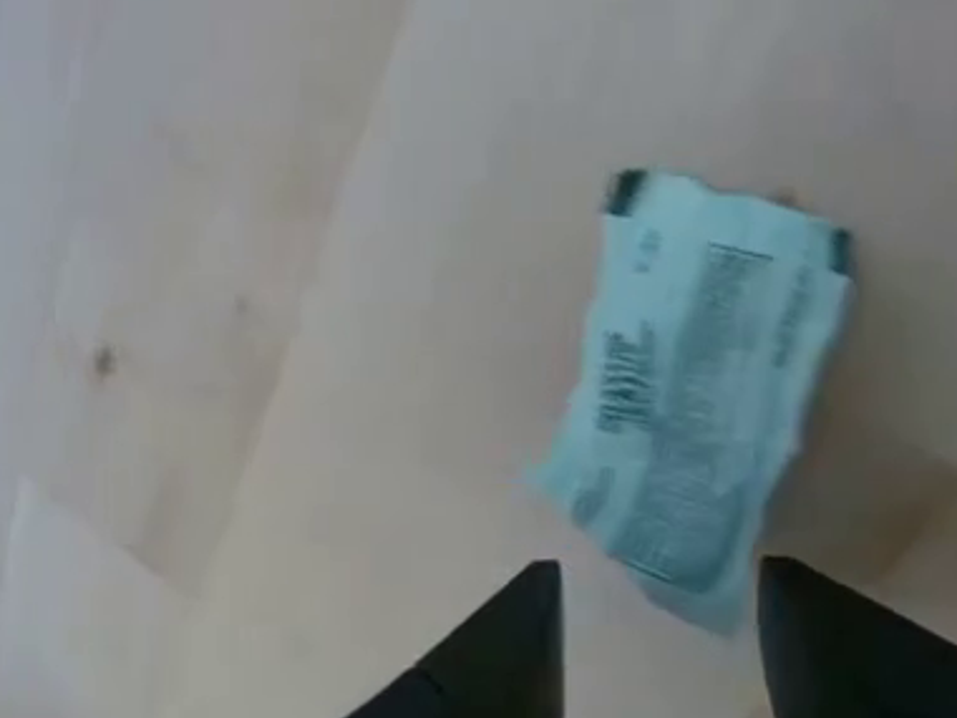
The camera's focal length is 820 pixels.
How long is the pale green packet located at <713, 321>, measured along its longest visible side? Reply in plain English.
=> 0.050 m, roughly.
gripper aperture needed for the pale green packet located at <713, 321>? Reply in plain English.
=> About 0.029 m, judging by the image.
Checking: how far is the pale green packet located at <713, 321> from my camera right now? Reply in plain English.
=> Roughly 0.101 m from the viewpoint.
